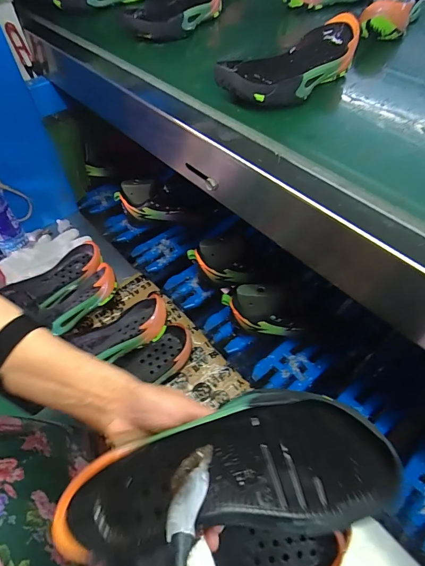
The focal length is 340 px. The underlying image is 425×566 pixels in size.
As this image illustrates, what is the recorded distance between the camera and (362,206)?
31.4 cm

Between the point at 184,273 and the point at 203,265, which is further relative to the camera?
the point at 184,273

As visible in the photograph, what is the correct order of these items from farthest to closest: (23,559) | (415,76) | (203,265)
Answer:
(203,265) > (415,76) > (23,559)

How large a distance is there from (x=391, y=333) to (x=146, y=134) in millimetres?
725

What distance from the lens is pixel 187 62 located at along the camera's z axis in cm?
63.6

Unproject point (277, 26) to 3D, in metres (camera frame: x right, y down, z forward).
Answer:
(0.136, -0.536, 0.716)

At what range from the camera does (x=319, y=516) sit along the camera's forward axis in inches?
9.43

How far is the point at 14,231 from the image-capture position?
2.465 ft

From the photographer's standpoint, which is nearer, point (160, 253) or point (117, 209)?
point (160, 253)

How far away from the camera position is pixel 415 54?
0.543m

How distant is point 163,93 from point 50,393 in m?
0.393

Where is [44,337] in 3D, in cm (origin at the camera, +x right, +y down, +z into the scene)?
(-15.9, 5.2, 32.4)

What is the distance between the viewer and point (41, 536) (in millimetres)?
329

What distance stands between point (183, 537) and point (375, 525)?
1.376 feet

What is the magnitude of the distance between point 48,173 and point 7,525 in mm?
724

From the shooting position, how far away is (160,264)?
32.52 inches

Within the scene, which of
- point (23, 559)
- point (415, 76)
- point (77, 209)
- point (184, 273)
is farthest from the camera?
point (77, 209)

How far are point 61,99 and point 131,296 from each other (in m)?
0.434

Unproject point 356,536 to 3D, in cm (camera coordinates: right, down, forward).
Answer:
(20.3, 35.7, 48.3)

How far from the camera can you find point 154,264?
819 millimetres

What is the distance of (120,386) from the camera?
1.024 feet

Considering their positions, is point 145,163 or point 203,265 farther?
point 145,163

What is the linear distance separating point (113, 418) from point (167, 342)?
0.326 metres
